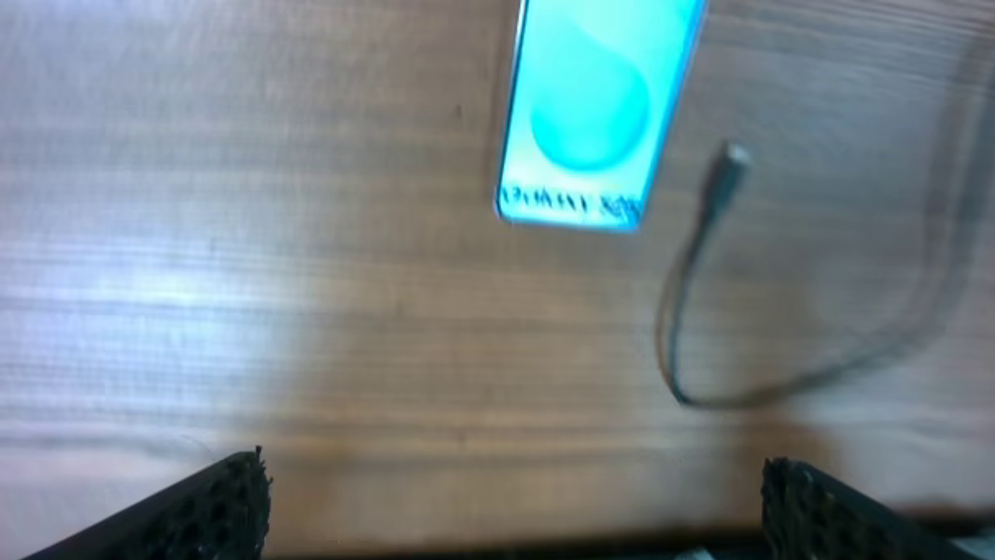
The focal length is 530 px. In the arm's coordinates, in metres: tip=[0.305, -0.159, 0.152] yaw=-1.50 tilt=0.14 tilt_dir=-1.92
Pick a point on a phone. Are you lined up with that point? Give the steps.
Phone: at (603, 50)
Where the gripper would land: (477, 190)
Offset right in the picture ~ 0.051 m
Offset up in the picture ~ 0.058 m
Picture right, in the arm's axes = (cos(yaw), sin(yaw)) = (cos(-1.50), sin(-1.50)) = (0.071, -0.997)
Picture up, in the arm's axes = (-sin(yaw), cos(yaw)) = (0.997, 0.071)
Move = offset right * picture right + offset up * picture up = 0.051 * (0.071, -0.997) + 0.058 * (0.997, 0.071) = (0.061, -0.047) m
Target = tip + move = (0.305, -0.159) + (0.061, -0.047) = (0.366, -0.206) m
Distance to move = sqrt(0.061**2 + (-0.047)**2) = 0.077 m
Lined up (within 0.02 m)? 0.077 >= 0.02, so no
